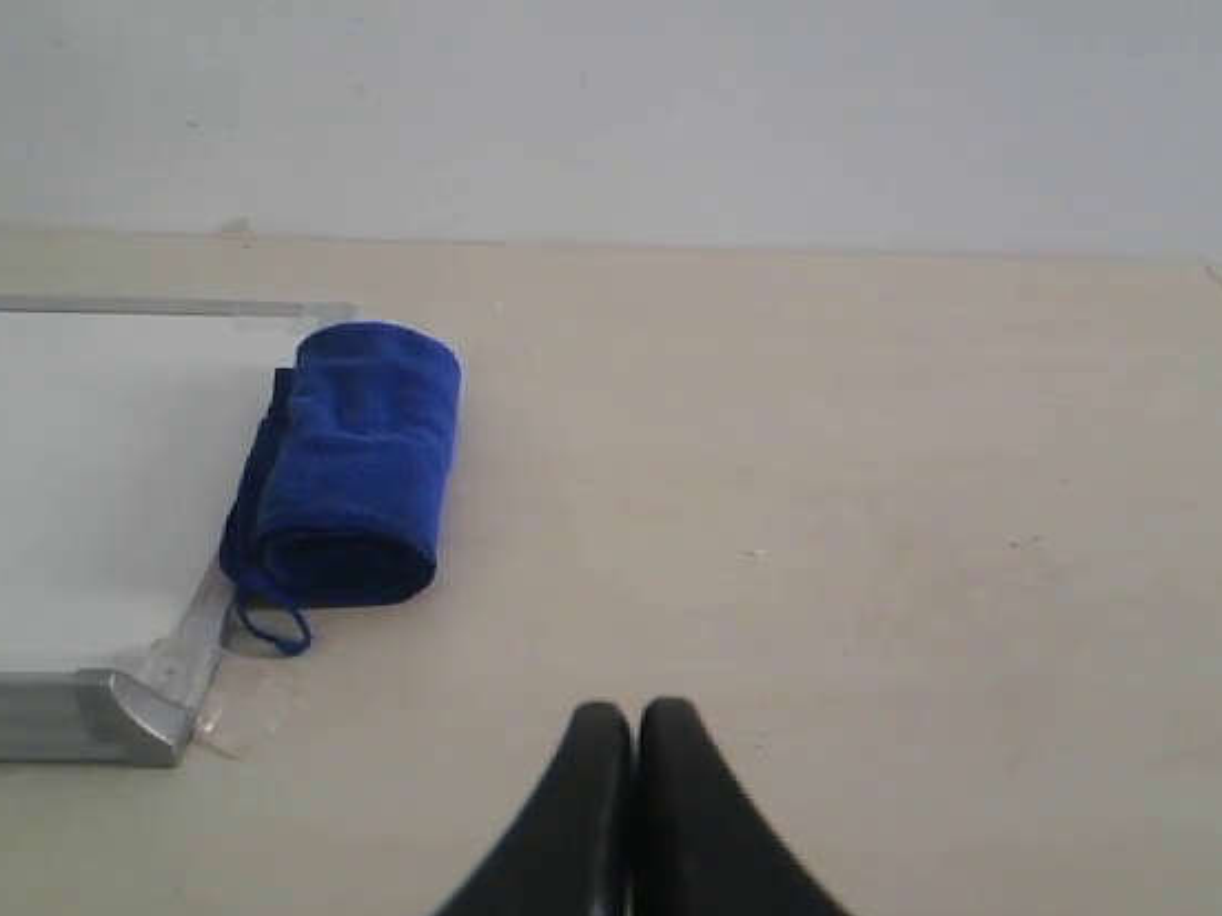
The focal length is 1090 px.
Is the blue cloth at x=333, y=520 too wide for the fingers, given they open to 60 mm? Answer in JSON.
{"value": true}

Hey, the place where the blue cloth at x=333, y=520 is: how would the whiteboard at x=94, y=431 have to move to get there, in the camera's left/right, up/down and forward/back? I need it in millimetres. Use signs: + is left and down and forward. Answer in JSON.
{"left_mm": -138, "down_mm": 36, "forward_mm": -112}

